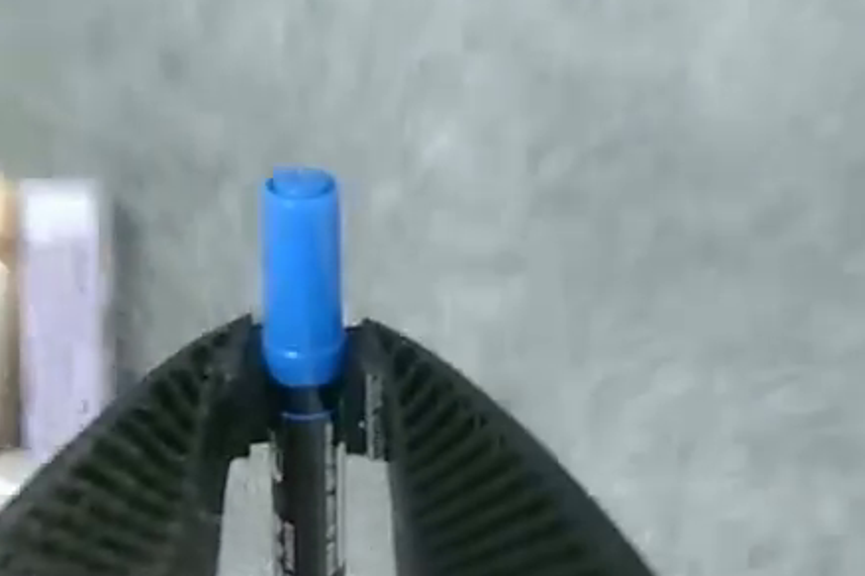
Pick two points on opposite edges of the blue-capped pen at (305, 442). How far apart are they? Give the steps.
Actual size ≈ 1.0 cm
Edges: (272, 442), (343, 442)
Size in the image = 343 - 272 = 71 px
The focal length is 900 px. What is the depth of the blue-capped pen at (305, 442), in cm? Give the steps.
Depth = focal length · actual size / size in the image = 900 · 1.0 / 71 = 12.7 cm
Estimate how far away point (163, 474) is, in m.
0.098
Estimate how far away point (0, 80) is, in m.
0.189
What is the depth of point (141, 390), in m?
0.112
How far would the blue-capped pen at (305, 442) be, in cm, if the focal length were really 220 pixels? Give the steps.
Depth = focal length · actual size / size in the image = 220 · 1.0 / 71 = 3.1 cm
